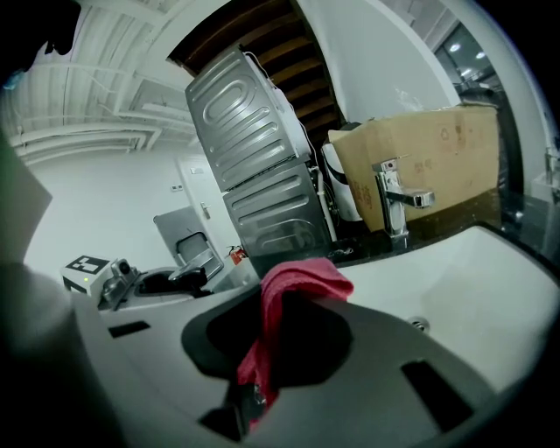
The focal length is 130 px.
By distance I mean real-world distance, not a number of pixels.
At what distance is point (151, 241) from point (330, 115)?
10.117 ft

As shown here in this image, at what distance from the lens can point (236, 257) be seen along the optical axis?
3.587ft

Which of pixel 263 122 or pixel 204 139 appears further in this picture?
pixel 204 139

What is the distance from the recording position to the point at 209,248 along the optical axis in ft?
6.289

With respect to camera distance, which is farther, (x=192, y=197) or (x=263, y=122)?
(x=192, y=197)

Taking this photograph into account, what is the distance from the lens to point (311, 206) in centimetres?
59.2

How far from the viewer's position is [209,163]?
694 mm

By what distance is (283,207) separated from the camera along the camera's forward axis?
63.8 cm

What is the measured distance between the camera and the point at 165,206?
1658mm

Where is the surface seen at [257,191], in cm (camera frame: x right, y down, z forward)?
(-7.6, -16.0, 65.6)

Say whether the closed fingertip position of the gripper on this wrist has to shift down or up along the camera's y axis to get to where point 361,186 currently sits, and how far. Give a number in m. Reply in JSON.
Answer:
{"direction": "up", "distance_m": 0.188}

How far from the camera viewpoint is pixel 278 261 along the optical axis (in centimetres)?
38.4

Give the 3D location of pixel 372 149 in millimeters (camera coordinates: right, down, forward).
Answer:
(265, -195, 275)

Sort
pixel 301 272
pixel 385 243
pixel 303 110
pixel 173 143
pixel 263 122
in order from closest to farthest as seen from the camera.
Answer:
1. pixel 301 272
2. pixel 385 243
3. pixel 263 122
4. pixel 303 110
5. pixel 173 143

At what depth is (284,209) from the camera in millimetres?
640

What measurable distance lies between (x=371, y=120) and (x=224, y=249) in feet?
8.398

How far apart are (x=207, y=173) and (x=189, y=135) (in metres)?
0.853

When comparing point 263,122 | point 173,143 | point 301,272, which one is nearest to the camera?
point 301,272

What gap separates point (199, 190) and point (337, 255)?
2583 millimetres

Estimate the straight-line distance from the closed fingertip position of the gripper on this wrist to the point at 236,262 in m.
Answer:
1.085

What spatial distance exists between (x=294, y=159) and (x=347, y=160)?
23.0 cm

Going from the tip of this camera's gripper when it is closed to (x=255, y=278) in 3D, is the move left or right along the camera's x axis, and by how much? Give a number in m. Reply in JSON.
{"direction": "left", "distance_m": 0.041}

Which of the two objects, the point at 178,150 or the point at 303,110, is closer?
the point at 303,110

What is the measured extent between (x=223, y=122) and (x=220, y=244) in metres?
2.120

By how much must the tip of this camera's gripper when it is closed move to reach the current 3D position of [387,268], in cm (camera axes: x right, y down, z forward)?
(22.0, 3.2, 8.7)

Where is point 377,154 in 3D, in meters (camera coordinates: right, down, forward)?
(0.272, -0.177, 0.267)

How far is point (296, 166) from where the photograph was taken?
0.555m
